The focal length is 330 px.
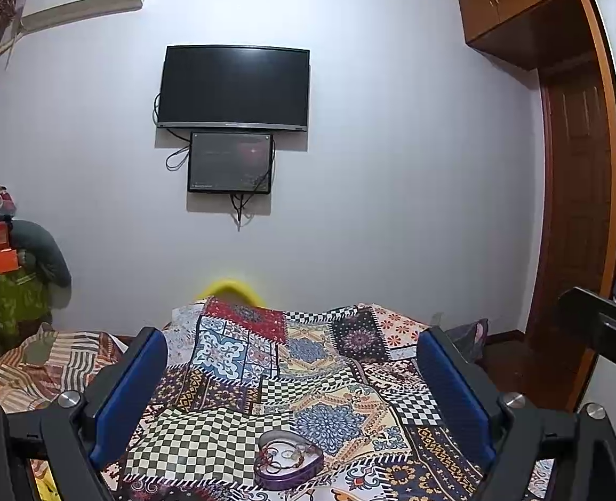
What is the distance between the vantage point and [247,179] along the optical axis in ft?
4.85

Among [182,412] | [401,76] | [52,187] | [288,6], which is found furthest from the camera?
[401,76]

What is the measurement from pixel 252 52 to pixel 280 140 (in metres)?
0.48

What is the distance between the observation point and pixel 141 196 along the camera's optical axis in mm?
1448

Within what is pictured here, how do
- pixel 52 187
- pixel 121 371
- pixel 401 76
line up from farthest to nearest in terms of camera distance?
pixel 401 76, pixel 52 187, pixel 121 371

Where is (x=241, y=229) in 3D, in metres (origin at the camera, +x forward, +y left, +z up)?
(1.577, 0.322, 0.101)

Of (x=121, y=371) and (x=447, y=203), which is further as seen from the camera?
(x=447, y=203)

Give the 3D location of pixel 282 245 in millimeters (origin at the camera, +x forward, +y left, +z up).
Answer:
(1628, 124, 27)

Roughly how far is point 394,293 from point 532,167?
1.39 meters

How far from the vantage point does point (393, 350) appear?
863 millimetres

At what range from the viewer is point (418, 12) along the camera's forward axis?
1562mm

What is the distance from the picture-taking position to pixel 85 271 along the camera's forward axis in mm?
1437

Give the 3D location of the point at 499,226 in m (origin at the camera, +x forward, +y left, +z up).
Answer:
(1.884, -1.257, 0.148)

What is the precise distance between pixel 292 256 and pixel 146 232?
743 mm

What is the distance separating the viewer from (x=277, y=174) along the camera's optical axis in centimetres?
156.7

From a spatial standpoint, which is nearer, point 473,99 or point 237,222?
point 237,222

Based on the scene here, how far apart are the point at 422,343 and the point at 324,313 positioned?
932 mm

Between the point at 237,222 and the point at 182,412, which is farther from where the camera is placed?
the point at 237,222

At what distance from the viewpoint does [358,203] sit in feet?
5.47

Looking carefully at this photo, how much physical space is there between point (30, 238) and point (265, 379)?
132.2 centimetres

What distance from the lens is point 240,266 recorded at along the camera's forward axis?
1604mm

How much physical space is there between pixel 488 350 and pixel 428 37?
2.08 m

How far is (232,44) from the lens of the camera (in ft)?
4.44
